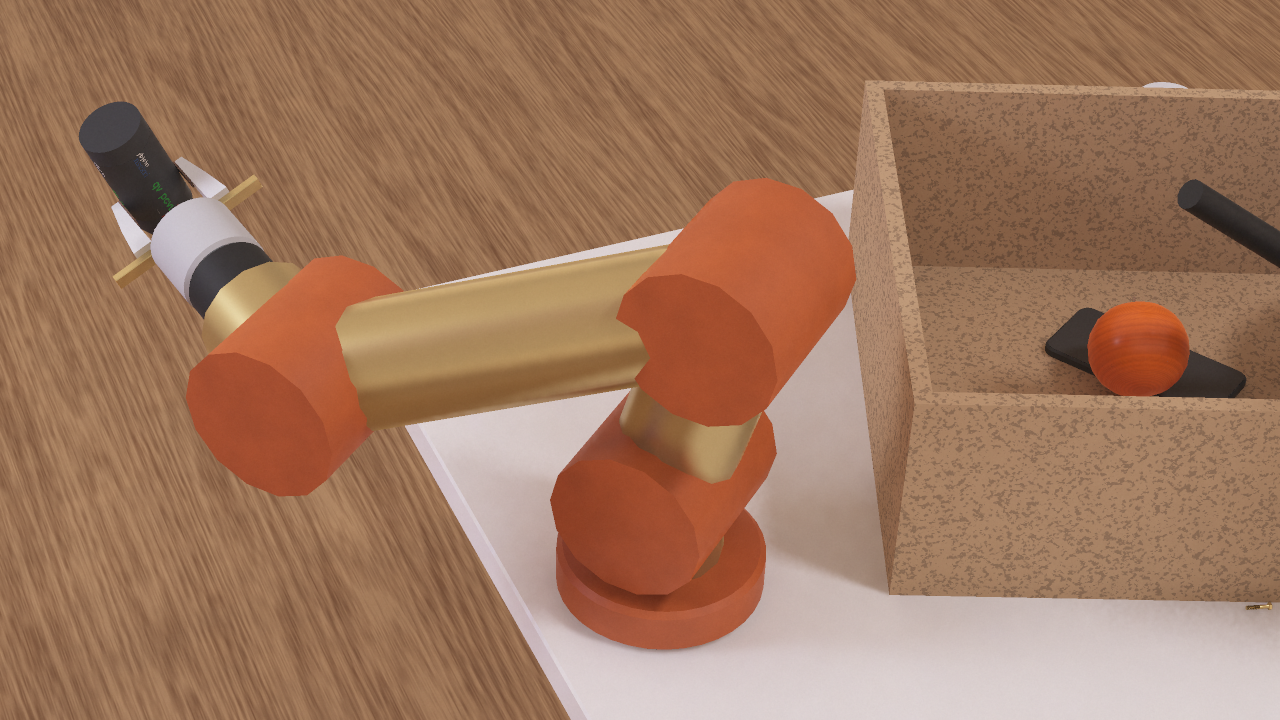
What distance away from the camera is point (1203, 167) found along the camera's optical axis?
6.273 ft

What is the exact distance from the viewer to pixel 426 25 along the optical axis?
139.05 inches

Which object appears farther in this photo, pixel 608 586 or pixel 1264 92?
pixel 1264 92

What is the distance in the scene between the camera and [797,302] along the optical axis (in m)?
1.45

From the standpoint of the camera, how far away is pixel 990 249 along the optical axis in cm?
196.0

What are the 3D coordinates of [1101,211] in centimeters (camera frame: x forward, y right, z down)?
(193.8, 37.1, -11.9)

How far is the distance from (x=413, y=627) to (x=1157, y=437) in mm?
1150

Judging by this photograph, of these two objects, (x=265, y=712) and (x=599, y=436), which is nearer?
(x=599, y=436)

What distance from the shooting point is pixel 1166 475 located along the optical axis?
159.9cm

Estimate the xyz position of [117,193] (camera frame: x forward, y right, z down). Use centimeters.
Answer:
(167.4, -36.3, -11.6)

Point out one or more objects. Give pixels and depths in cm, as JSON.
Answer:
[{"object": "bottle", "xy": [133, 163], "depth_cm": 164.6}]

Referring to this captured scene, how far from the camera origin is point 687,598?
160.5cm

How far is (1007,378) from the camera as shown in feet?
6.09

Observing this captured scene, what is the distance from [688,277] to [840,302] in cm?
12.9

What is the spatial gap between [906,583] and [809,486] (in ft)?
0.42

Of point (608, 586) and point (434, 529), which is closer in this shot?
point (608, 586)

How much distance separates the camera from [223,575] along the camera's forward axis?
259.9 centimetres

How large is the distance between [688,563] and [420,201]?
1.68 metres
